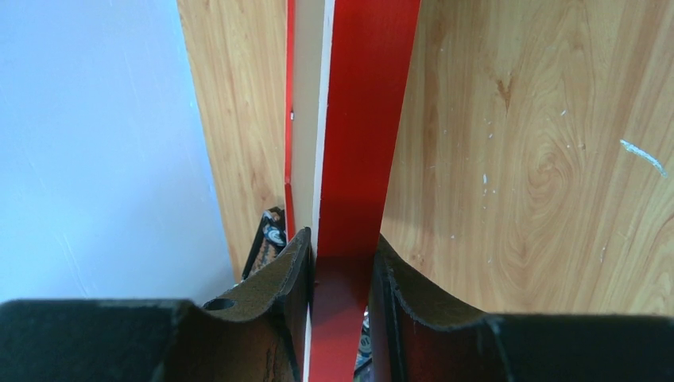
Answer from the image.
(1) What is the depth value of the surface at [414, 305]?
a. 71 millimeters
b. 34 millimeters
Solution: a
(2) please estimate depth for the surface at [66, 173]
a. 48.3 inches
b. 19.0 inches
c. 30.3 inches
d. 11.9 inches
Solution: b
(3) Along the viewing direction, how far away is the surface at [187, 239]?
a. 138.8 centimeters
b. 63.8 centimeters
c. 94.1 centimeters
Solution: b
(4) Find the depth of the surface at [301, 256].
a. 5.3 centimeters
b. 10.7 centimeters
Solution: b
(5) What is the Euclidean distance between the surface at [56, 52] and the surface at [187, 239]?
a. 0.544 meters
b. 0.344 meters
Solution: b
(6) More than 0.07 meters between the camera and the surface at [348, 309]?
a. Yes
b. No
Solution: a
